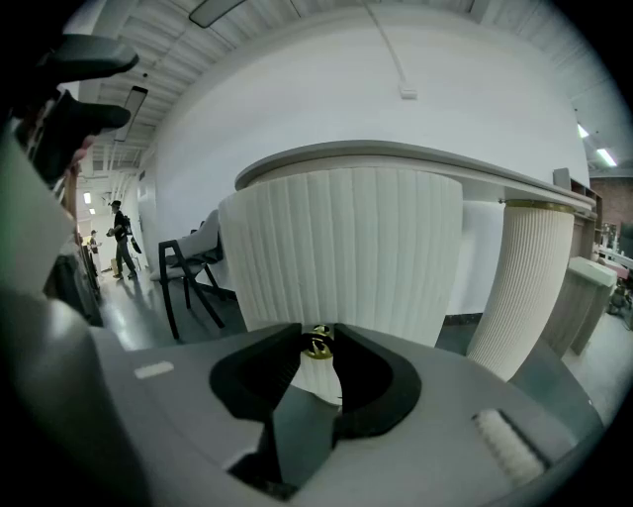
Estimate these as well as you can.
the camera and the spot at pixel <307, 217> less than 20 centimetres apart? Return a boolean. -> true
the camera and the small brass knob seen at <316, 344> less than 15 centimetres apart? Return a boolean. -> true
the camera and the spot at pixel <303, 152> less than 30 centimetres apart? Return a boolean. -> true
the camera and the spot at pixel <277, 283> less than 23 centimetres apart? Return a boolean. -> true
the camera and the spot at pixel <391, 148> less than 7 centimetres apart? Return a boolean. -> false
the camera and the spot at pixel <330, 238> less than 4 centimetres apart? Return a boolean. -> false
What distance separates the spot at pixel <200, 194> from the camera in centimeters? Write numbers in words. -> one hundred five centimetres
